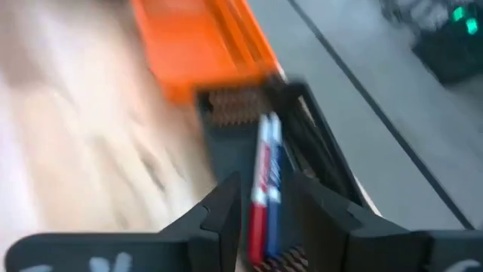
Input: Is the orange bin at column 207, row 47 leftward or rightward of the gripper?
Output: Hmm, left.
Input: How far forward is the orange bin at column 207, row 47, measured from the fingertips along where the gripper points?
Output: 20.4 cm or so.
Input: What depth would a depth sensor at the camera report for the blue-and-white marker at column 275, row 139?
Output: 25.0 cm.
Input: The gripper needs to line up with the blue-and-white marker at column 275, row 139; what side-to-side move does that take?
Output: Probably 2.3 cm to the right.
Input: Give me the depth of the red marker at column 257, row 227.
Output: That's 20.6 cm.
